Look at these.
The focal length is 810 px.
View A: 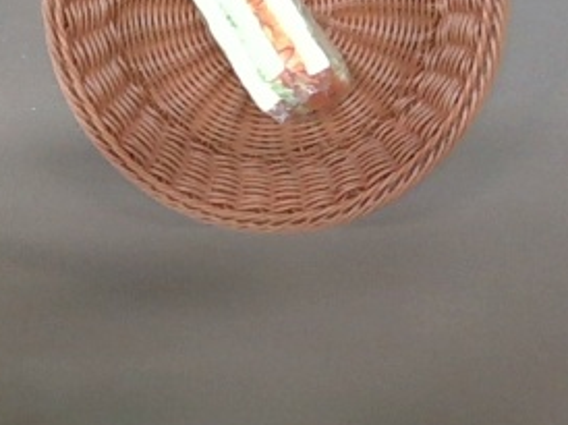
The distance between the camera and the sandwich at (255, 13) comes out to 0.47 m.
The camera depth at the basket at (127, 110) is 0.56 m.
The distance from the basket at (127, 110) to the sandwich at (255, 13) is 0.14 m.
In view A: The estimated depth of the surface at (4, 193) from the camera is 0.60 m.
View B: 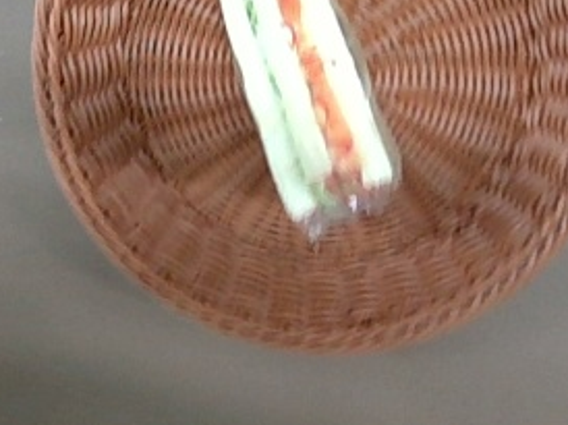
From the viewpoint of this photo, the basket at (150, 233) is 0.44 m away.
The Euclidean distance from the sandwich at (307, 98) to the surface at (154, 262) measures 0.14 m.
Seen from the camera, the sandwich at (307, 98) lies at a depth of 0.35 m.
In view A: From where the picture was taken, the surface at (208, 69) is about 0.56 m away.
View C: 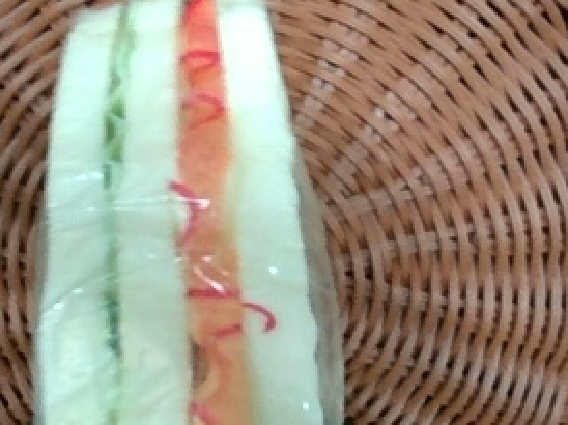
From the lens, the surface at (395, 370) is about 0.23 m away.
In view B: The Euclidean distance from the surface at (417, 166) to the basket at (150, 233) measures 0.15 m.
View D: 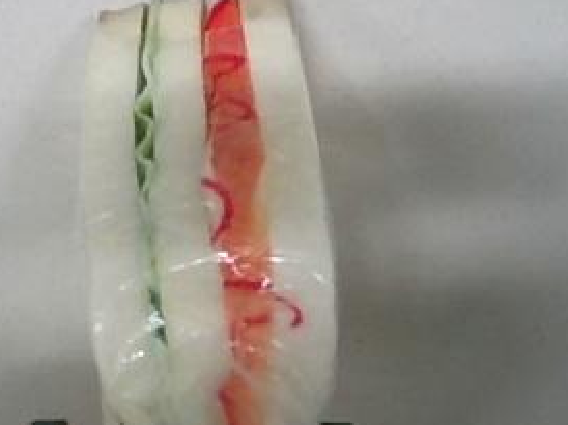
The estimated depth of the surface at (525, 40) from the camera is 0.20 m.
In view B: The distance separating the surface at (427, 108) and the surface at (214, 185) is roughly 0.13 m.
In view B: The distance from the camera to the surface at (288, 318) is 0.44 m.
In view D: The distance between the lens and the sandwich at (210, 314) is 0.14 m.
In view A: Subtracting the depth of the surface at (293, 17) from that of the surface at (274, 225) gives 0.09 m.
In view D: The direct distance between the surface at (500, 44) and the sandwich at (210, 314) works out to 0.11 m.
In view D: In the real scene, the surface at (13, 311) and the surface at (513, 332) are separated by 0.14 m, point to point.
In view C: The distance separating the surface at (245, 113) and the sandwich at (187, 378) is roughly 0.05 m.
